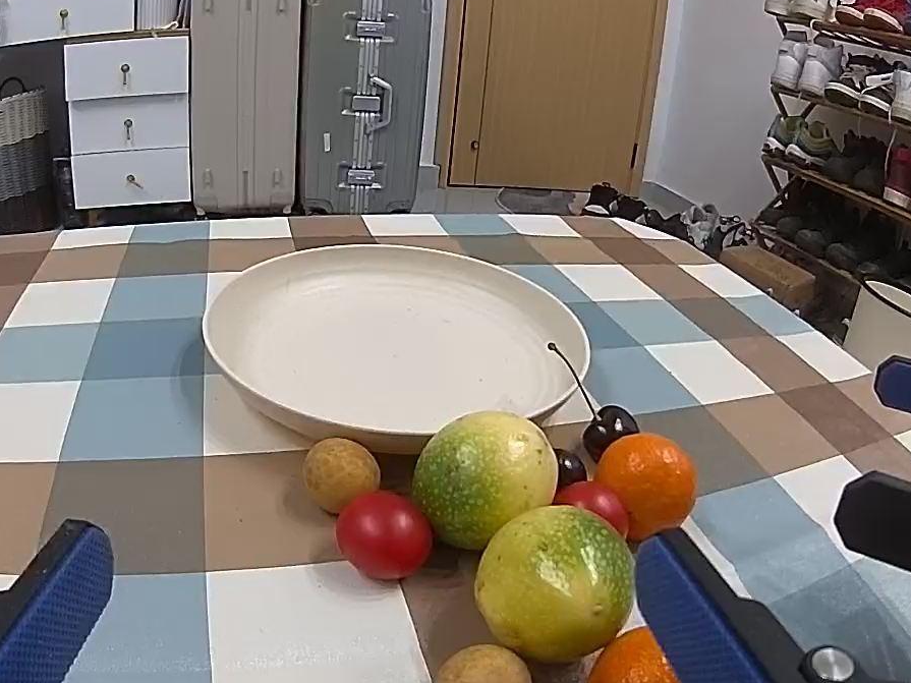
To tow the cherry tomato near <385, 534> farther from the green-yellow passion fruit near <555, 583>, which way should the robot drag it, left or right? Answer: left
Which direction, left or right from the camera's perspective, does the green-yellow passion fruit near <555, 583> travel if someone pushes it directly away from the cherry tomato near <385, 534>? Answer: right
